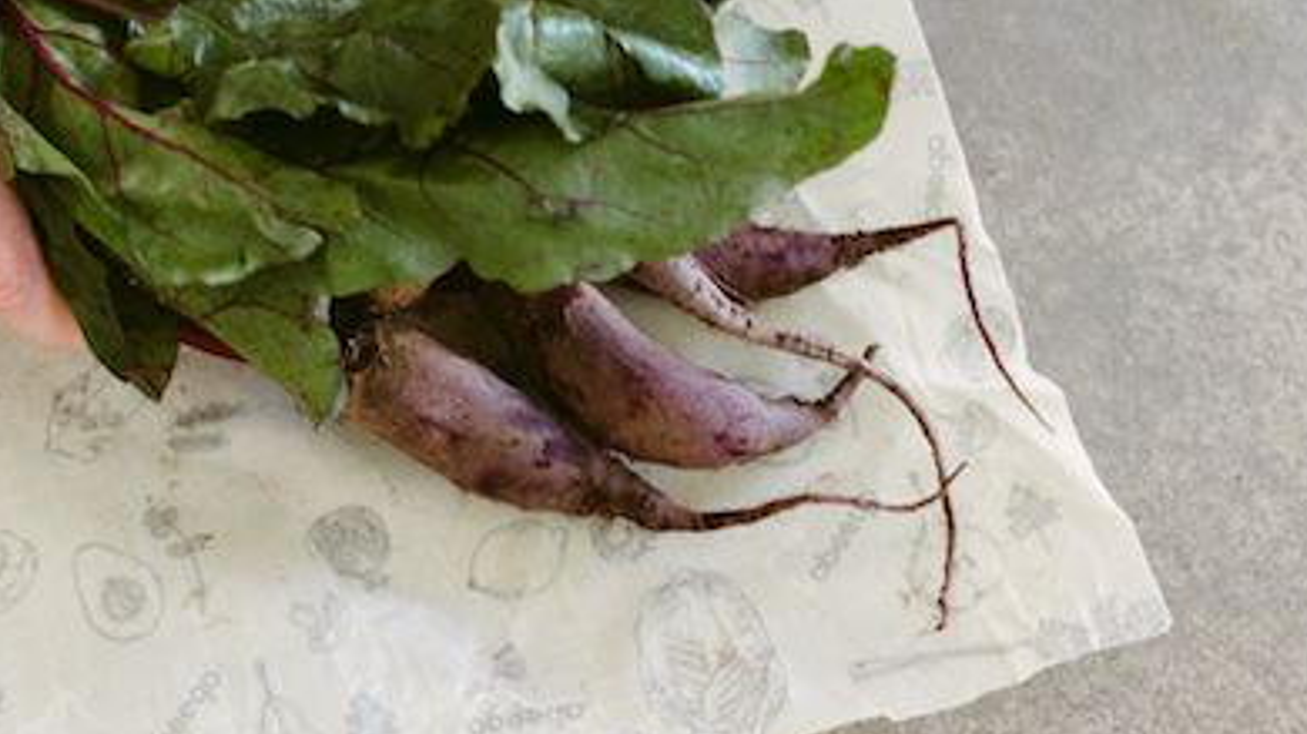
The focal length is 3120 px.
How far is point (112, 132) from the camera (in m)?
0.70
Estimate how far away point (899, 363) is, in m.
0.78
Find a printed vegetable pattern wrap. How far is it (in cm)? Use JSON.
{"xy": [263, 568], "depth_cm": 76.3}
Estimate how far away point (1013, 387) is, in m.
0.77
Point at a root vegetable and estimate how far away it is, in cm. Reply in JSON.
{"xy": [527, 437], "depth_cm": 73.6}
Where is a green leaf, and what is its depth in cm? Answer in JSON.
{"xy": [427, 31], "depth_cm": 68.8}
